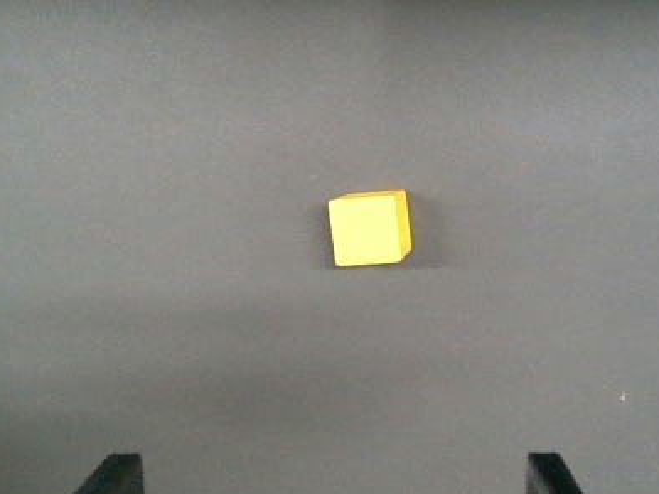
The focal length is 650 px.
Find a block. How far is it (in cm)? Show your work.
Pixel: (369, 230)
Endpoints: (367, 193), (373, 265)
Span in pixels = √((373 - 367)² + (265 - 193)²) = 72 px
Actual span ≈ 5.3 cm
Depth = focal length × actual span / span in pixels = 650 × 5.3 / 72 = 47.8 cm
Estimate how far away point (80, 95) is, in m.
0.533
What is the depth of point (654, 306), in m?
0.511
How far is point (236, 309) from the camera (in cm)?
54.7
